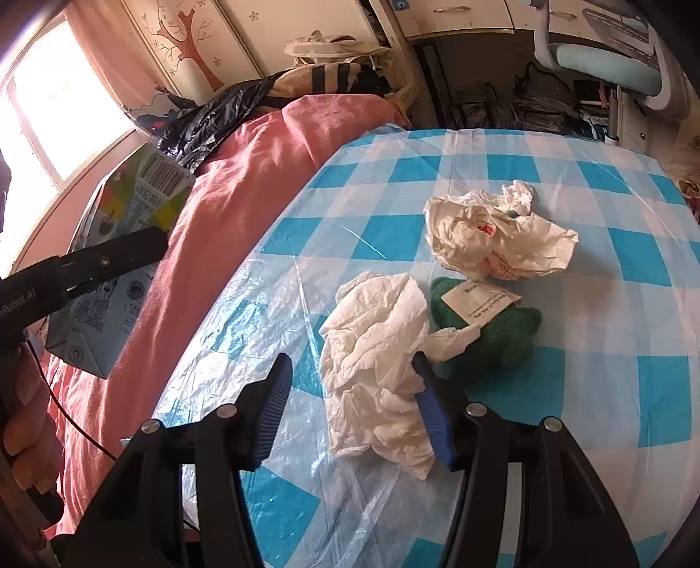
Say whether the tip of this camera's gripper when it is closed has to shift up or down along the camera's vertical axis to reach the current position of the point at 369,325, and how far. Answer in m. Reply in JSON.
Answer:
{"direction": "up", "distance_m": 0.019}

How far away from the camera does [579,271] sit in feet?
0.430

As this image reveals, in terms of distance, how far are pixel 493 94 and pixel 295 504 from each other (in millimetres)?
1514

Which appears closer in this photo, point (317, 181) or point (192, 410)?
point (192, 410)

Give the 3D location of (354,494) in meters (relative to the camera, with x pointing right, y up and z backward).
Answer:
(0.002, -0.103, -0.109)

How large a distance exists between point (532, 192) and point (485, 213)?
94 mm

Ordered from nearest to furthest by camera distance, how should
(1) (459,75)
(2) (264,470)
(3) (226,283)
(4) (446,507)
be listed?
(4) (446,507) < (2) (264,470) < (3) (226,283) < (1) (459,75)

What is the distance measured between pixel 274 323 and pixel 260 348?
0.023 meters

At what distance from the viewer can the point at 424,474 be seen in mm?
102

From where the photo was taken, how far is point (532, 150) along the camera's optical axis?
8.70 inches

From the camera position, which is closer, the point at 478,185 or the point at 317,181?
the point at 478,185

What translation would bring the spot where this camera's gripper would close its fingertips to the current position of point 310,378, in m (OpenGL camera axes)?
(-0.026, -0.017, -0.035)

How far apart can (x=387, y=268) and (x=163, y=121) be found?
1.359 m

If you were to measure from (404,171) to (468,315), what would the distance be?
213mm

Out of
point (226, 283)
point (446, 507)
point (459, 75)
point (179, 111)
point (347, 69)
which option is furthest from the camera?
point (459, 75)

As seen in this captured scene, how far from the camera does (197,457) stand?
52mm

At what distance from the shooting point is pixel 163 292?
0.252 metres

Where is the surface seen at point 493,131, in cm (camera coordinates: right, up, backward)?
(18.8, 21.3, -26.8)

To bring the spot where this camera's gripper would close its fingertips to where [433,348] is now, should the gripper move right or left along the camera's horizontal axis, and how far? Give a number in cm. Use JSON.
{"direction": "right", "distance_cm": 3.8}

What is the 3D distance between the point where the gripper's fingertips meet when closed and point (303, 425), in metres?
0.053

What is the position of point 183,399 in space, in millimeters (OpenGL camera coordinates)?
(-144, -92, -188)

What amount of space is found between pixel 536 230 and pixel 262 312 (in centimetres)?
21.9

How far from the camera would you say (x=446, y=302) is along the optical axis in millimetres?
135

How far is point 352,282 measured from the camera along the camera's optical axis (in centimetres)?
19.3

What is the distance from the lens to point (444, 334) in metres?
0.121

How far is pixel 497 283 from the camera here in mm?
148
